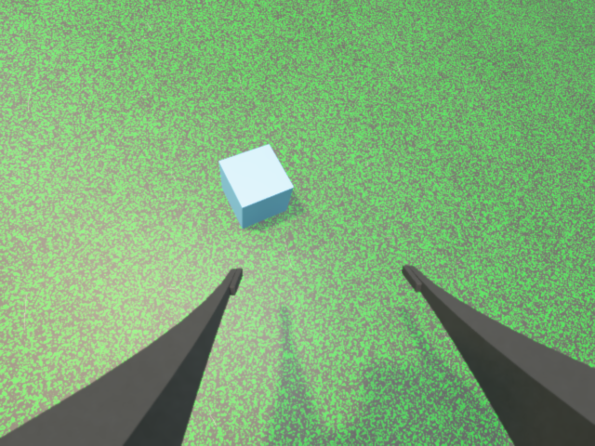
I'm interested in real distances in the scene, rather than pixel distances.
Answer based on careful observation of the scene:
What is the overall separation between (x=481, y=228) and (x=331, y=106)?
170mm

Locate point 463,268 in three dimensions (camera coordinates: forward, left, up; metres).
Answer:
(0.252, -0.132, -0.036)

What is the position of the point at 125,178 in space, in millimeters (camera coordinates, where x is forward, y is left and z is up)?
(235, 127, 33)

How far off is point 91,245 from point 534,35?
0.531 m

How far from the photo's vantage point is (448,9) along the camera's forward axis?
386mm

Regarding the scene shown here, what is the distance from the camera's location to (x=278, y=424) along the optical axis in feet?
0.625

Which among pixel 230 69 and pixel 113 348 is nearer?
pixel 113 348

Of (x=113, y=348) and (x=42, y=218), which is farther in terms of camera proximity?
(x=42, y=218)

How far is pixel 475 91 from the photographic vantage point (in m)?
0.336

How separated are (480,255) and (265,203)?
181mm

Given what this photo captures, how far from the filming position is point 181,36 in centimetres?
29.9

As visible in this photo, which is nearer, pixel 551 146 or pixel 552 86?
pixel 551 146

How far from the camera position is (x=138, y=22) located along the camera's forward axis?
29.7cm

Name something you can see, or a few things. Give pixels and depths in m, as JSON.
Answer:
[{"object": "cube", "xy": [255, 185], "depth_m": 0.208}]

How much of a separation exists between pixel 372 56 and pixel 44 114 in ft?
0.990

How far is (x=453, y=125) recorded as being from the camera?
1.020 feet

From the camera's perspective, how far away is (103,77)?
0.267 m

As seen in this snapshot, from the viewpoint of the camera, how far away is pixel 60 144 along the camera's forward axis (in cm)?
23.7
